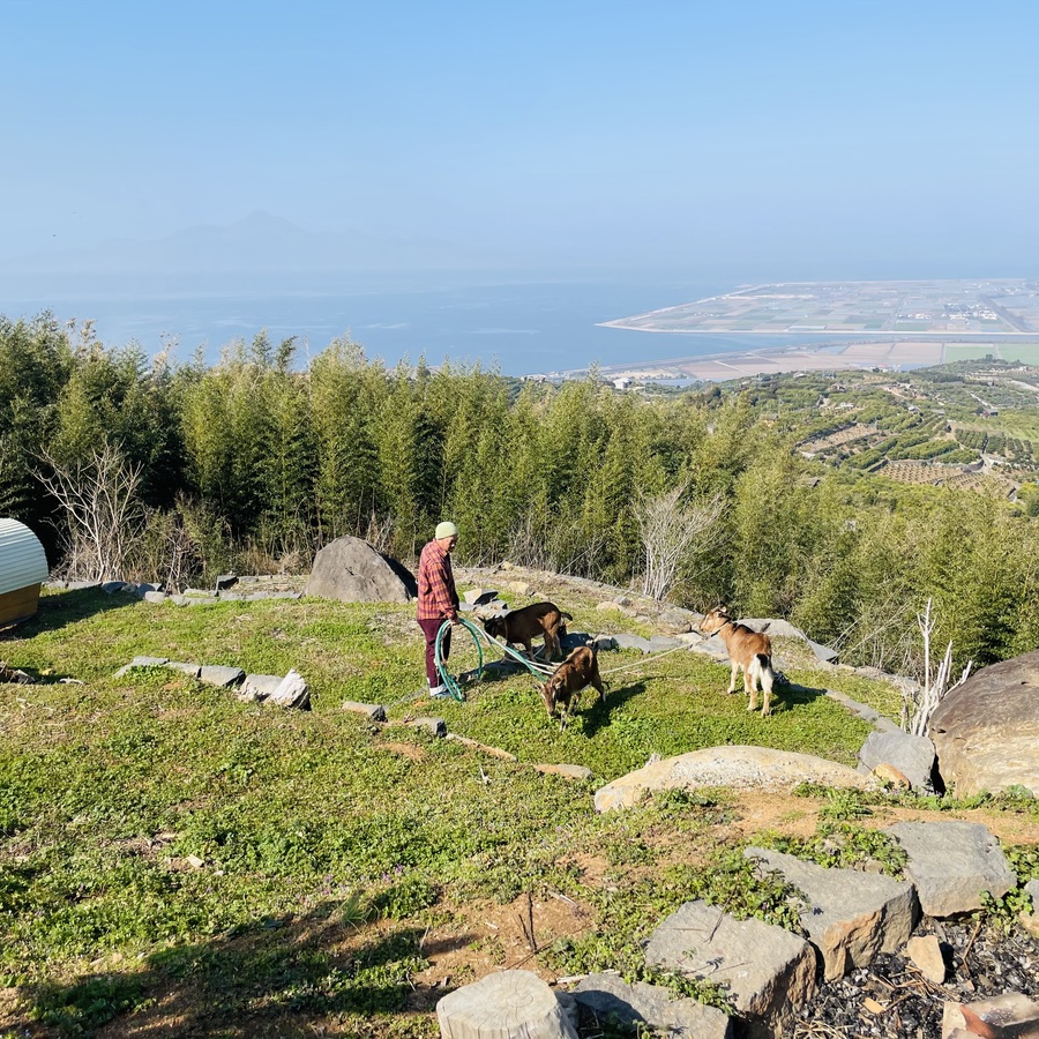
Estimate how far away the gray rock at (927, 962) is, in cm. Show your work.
Edge pixels: (931, 934), (930, 982)
Physical span ≈ 23.4 cm
Apparent span = √((931 − 930)² + (982 − 934)²) = 48 px
Focal length ≈ 770 px
Depth = focal length × physical span ÷ apparent span = 770 × 23.4 ÷ 48 = 375.4 cm
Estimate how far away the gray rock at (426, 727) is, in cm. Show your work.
Edge pixels: (406, 721), (445, 736)
Physical span ≈ 38.5 cm
Apparent span = √((445 − 406)² + (736 − 721)²) = 42 px
Depth = focal length × physical span ÷ apparent span = 770 × 38.5 ÷ 42 = 705.8 cm
